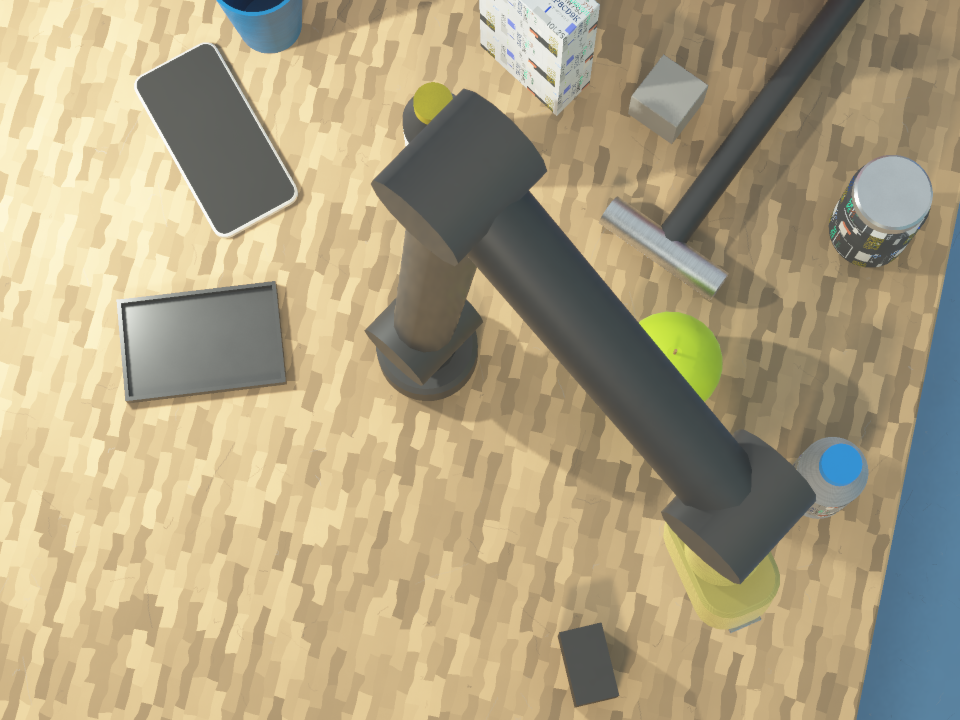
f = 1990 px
Q: Is the tray near (201, 342) less than 7.5 feet away from where the picture was taken?
A: yes
Q: Compute the depth of point (280, 10) in camera coordinates. I need it in feet.
A: It's 5.1 feet away.
Q: what's the real distance point (692, 234) to the cube near (667, 99)
I need it in feet.
A: Looks like 0.4 feet.
